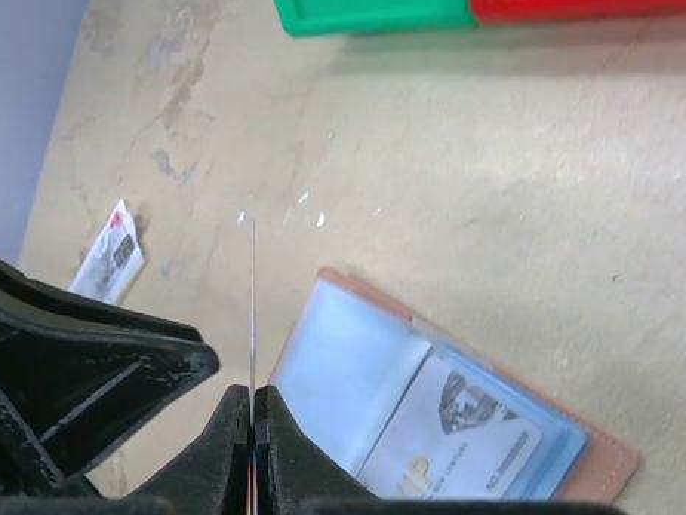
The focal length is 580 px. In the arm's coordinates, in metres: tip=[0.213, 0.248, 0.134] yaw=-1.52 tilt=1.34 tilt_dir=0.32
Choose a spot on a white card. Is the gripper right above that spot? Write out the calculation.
White card: pixel (452, 443)
Spot straight below the gripper: (473, 439)
Error right in the picture ≈ -0.010 m
Error up in the picture ≈ 0.001 m
Picture right, in the arm's axes = (cos(yaw), sin(yaw)) = (cos(-1.52), sin(-1.52)) = (0.051, -0.999)
Picture up, in the arm's axes = (-sin(yaw), cos(yaw)) = (0.999, 0.051)
Move = error right · picture right + error up · picture up = -0.010 · (0.051, -0.999) + 0.001 · (0.999, 0.051) = (0.000, 0.010) m
New position = tip + move = (0.213, 0.248) + (0.000, 0.010) = (0.213, 0.258) m
Length of the move = √(0.000² + 0.010²) = 0.010 m
Lined up (within 0.02 m)? 0.010 < 0.02, so yes
